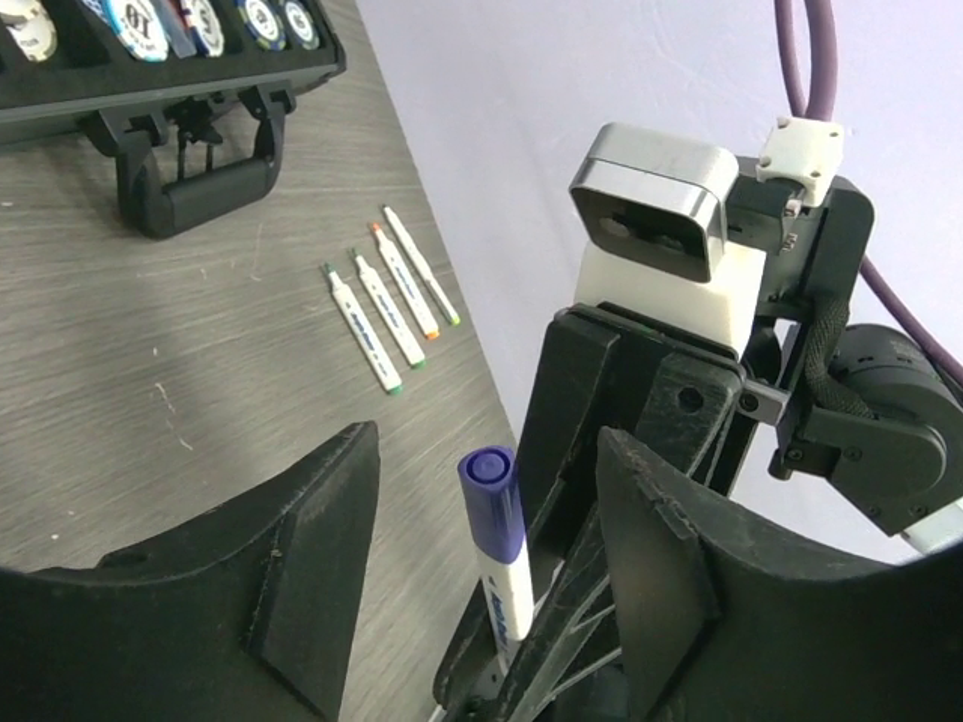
(1) What's the minimum gripper opening that fits around the purple cap? Tell me briefly.
Solution: 0.4 inches
(2) What depth would a depth sensor at the camera report for the purple cap? Tell me briefly.
Solution: Maybe 5.3 inches.
(3) How far does the white pen at (375,352) lie from the point of view of this shot? Answer in a sentence.
Solution: The depth is 19.6 inches.
